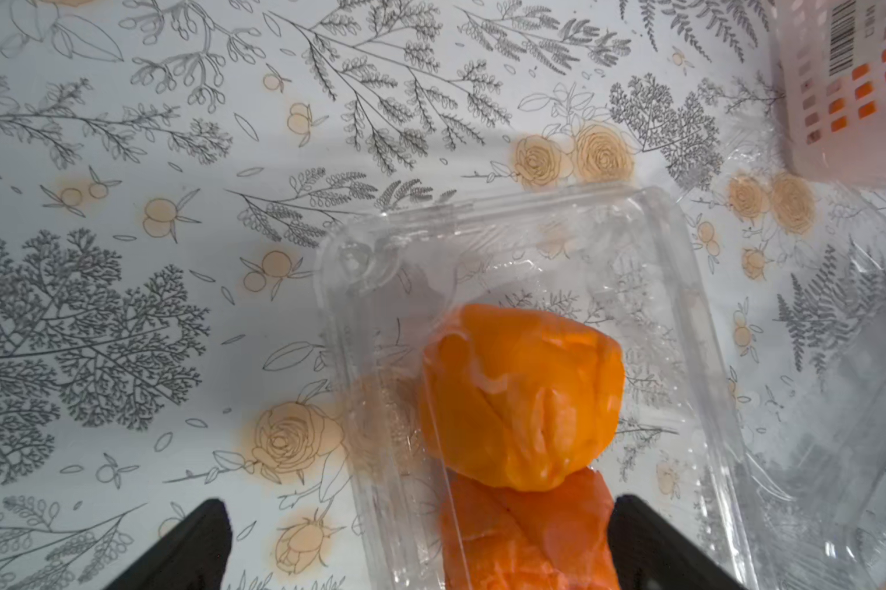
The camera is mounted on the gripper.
Does the end effector need a leftward or rightward shift to align with the container at (698,332)? Answer in a sentence.
With respect to the fingers, the container at (698,332) is located on the right.

Question for the scene: gripper goes 200 mm ahead in its facing direction — is the container at (698,332) still beyond it?
no

